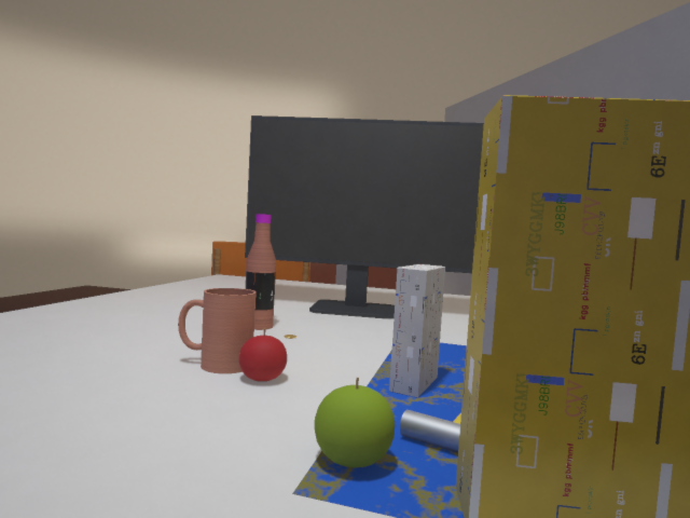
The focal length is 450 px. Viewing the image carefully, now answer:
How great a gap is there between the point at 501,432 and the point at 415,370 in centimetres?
26.6

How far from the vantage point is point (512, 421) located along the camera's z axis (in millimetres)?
313

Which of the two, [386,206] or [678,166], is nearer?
[678,166]

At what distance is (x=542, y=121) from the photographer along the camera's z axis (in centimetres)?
29.9

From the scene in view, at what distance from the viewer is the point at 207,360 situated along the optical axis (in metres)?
0.63

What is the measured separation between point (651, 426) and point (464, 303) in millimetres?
1128

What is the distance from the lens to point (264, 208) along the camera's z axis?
1194mm

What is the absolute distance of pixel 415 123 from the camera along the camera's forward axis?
113.8 cm

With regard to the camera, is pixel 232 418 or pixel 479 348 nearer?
pixel 479 348

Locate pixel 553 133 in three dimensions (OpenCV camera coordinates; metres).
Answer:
(0.139, -0.083, 0.299)

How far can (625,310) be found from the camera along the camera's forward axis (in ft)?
0.99

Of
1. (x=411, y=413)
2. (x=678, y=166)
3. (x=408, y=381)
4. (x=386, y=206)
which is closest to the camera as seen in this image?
(x=678, y=166)

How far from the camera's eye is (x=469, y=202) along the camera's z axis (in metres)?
1.13

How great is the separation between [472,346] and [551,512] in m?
0.12

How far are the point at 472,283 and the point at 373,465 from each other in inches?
7.41

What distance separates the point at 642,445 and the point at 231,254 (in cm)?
172.3

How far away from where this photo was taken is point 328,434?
381 mm

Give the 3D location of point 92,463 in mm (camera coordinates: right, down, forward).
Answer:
(-215, 173, 382)

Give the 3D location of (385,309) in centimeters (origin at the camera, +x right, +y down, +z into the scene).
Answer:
(10.5, 13.1, 117.5)

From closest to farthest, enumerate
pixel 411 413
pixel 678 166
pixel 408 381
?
pixel 678 166 → pixel 411 413 → pixel 408 381

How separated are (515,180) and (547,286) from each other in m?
0.07

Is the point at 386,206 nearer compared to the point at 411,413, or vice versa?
the point at 411,413

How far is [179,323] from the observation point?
0.66 metres
